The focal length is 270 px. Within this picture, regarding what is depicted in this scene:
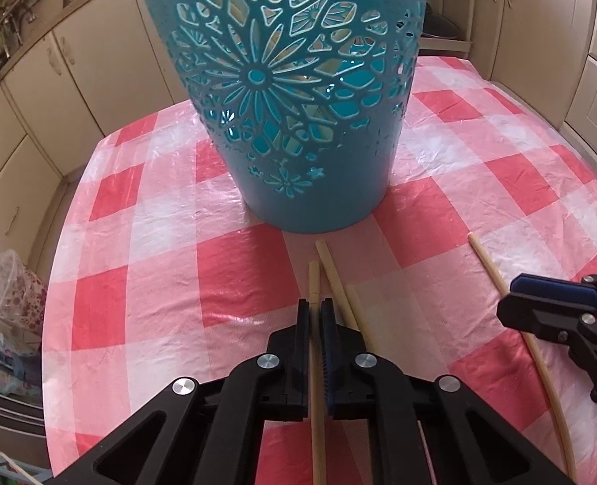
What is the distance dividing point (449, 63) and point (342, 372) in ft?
1.35

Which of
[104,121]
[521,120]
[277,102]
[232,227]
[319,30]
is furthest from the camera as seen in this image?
[104,121]

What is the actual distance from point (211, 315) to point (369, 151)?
11.4cm

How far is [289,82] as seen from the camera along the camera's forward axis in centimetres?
7.5

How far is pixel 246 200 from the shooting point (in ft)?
0.53

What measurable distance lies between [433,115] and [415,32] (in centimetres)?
16.6

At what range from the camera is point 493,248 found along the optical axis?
0.444 ft

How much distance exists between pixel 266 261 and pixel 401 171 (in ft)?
0.36

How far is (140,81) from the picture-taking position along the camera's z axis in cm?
77.6

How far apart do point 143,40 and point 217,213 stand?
974 mm

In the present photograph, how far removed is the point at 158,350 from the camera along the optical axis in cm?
12.8

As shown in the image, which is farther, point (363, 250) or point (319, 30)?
point (363, 250)

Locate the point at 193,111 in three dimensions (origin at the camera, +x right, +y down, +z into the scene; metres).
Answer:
(-0.118, -0.145, 0.263)

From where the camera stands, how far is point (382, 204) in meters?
0.16

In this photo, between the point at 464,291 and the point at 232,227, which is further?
the point at 232,227

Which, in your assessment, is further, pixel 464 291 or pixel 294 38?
pixel 464 291

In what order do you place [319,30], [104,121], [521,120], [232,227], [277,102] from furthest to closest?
[104,121]
[521,120]
[232,227]
[277,102]
[319,30]

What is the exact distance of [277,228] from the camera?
16.4cm

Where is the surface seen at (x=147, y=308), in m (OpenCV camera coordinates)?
(-0.091, 0.040, 0.142)

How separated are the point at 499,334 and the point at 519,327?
0.02 meters

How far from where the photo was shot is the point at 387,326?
0.12 metres

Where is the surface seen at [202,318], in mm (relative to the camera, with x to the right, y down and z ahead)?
(-52, 41, 136)

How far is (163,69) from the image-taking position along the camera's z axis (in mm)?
768
